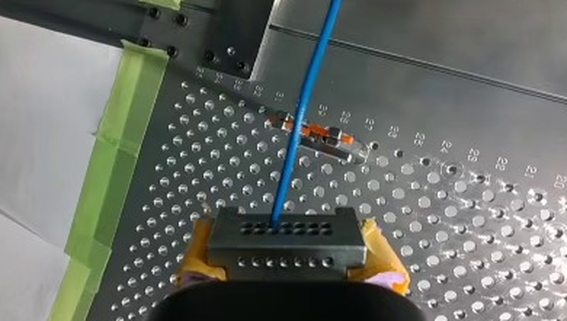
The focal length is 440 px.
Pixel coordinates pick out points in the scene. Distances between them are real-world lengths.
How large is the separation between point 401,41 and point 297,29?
0.086m

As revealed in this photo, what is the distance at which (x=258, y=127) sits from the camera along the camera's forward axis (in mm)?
377

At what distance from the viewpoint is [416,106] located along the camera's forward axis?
13.42 inches

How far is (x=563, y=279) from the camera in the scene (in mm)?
307

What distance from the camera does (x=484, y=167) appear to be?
32.5 centimetres

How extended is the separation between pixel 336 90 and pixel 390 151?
6.6 centimetres

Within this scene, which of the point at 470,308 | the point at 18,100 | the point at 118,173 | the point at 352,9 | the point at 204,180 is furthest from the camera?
the point at 18,100

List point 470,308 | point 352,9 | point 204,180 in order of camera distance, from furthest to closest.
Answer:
point 204,180, point 352,9, point 470,308

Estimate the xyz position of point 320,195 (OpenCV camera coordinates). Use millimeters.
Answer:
(31, 29, 361)

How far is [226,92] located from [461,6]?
20.0 centimetres

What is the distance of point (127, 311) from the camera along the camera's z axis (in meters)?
0.406

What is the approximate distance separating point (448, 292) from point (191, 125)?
254 mm

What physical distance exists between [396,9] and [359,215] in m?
0.165

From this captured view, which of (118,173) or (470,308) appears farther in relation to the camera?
(118,173)

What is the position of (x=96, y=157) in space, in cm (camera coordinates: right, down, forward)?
(-18.1, -0.3, 42.4)

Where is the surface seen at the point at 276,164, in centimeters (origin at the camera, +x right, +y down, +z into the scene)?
(-0.6, 0.4, 37.1)

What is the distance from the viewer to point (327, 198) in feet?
1.171

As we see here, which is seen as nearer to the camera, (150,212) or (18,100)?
(150,212)

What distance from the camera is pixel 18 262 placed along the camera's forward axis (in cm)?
45.0

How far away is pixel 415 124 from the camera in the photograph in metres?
0.341

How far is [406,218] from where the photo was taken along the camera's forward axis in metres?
0.339

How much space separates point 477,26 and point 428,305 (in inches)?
8.37

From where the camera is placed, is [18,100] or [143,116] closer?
[143,116]
